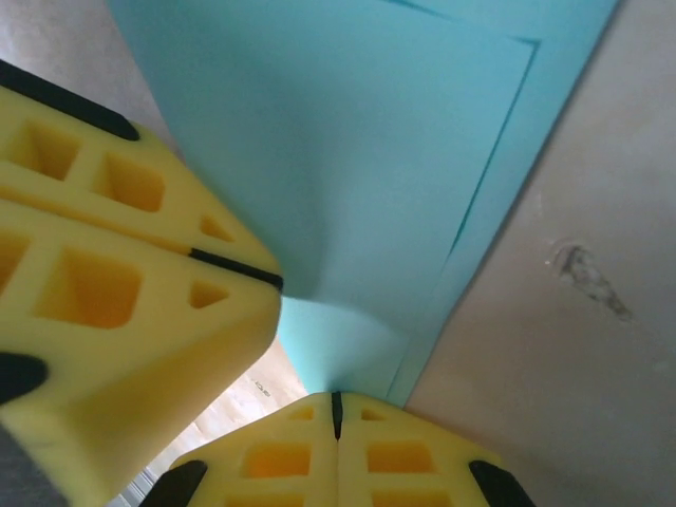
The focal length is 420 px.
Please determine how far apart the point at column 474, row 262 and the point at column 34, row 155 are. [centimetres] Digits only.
6.9
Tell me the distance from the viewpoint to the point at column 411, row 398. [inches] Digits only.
3.1
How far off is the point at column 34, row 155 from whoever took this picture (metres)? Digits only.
0.063
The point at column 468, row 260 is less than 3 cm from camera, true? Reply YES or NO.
NO
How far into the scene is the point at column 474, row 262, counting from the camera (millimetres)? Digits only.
61
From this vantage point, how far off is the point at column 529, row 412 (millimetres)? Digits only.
65
